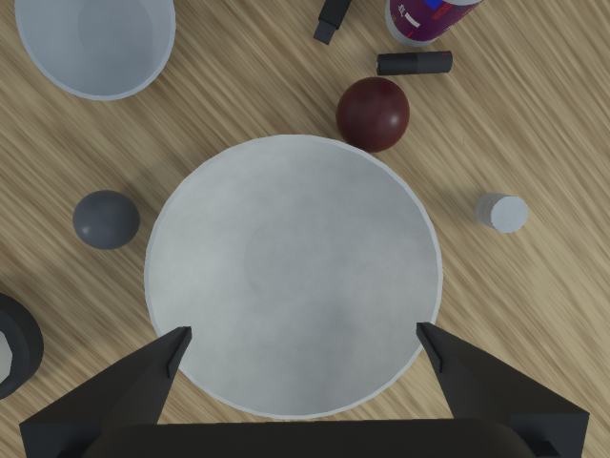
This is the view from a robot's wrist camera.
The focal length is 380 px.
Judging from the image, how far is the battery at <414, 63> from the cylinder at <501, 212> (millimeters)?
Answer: 121 millimeters
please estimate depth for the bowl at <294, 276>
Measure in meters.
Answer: 0.303 meters
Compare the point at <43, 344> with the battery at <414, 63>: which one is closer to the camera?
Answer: the battery at <414, 63>
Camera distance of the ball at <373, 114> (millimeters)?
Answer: 237 millimeters
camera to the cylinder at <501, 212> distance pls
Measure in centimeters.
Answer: 27.3 centimeters
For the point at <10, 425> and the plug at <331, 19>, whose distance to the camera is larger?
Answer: the point at <10, 425>
